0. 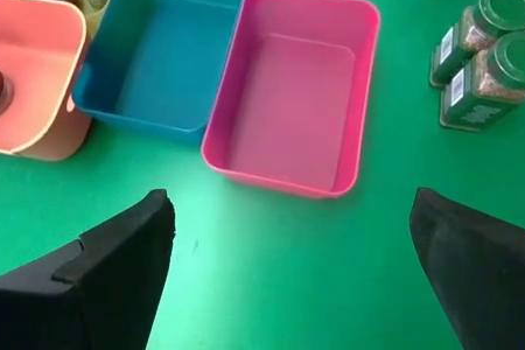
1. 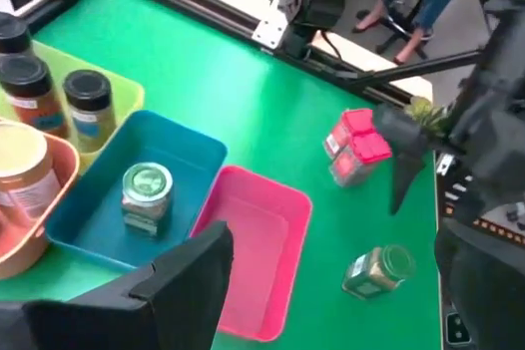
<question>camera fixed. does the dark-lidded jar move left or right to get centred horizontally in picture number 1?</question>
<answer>left</answer>
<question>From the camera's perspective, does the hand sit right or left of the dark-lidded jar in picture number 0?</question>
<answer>left</answer>
